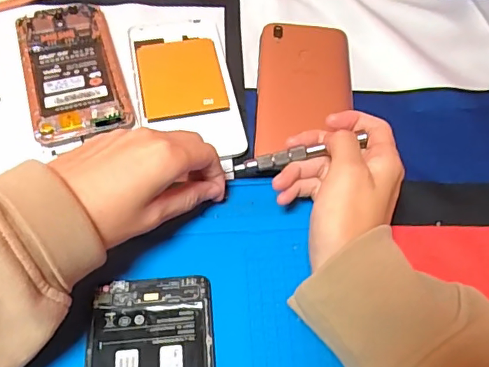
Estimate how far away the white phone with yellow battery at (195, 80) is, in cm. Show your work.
Edges: (201, 21), (221, 157)
Actual span ~ 11.1 cm
Span in the image = sqrt((221 - 201)**2 + (157 - 21)**2) = 137 px
Focal length ~ 500 px
Depth = focal length * actual span / span in the image = 500 * 11.1 / 137 = 40.5 cm
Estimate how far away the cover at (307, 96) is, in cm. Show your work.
Edges: (277, 23), (277, 151)
Actual span ~ 10.3 cm
Span in the image = 151 - 23 = 128 px
Depth = focal length * actual span / span in the image = 500 * 10.3 / 128 = 40.2 cm
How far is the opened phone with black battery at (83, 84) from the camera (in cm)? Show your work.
Edges: (55, 8), (83, 140)
Actual span ~ 10.7 cm
Span in the image = sqrt((83 - 55)**2 + (140 - 8)**2) = 135 px
Depth = focal length * actual span / span in the image = 500 * 10.7 / 135 = 39.6 cm
